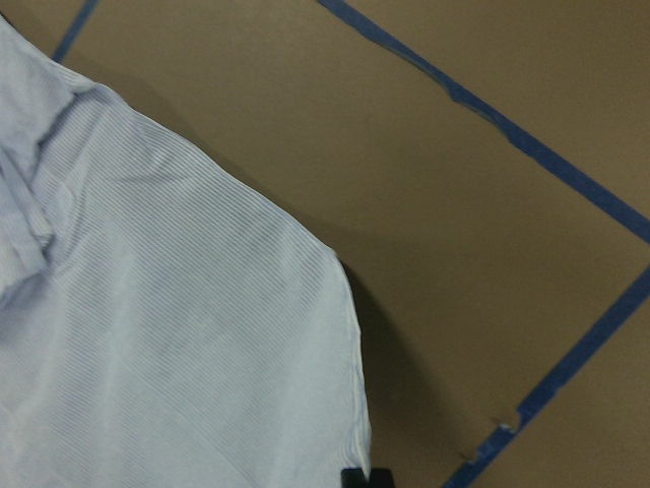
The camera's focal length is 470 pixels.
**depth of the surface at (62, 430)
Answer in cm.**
about 33.6 centimeters

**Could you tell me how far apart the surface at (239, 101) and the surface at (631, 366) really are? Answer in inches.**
about 11.0 inches

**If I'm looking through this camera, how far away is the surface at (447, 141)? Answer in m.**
about 0.276 meters

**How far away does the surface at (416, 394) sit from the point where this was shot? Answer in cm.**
about 27.8 centimeters

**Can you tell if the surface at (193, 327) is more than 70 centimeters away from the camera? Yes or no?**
no

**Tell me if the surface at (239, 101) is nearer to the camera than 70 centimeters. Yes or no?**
yes

